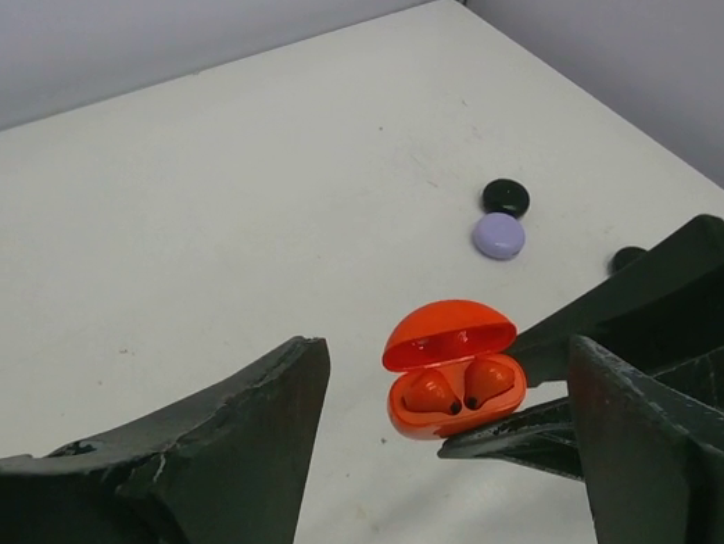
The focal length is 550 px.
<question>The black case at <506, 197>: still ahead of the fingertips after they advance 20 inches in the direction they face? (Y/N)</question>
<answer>N</answer>
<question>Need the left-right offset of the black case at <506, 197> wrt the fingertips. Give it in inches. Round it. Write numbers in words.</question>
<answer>right: two inches</answer>
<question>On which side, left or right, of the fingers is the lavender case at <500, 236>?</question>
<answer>right</answer>
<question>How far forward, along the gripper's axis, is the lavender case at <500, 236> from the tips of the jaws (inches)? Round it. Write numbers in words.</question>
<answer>eleven inches</answer>
